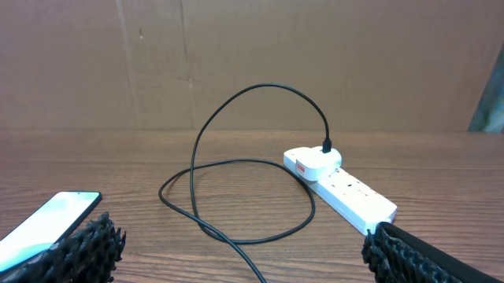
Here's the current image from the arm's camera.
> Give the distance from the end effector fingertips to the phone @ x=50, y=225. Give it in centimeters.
It measures 37.5 cm.
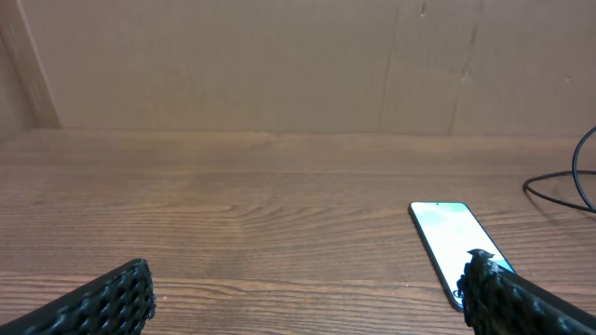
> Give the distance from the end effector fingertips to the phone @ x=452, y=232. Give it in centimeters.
It measures 31.6 cm.
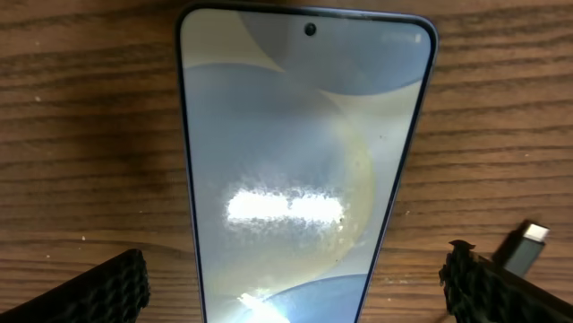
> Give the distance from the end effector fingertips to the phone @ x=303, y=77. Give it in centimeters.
It measures 6.1 cm.
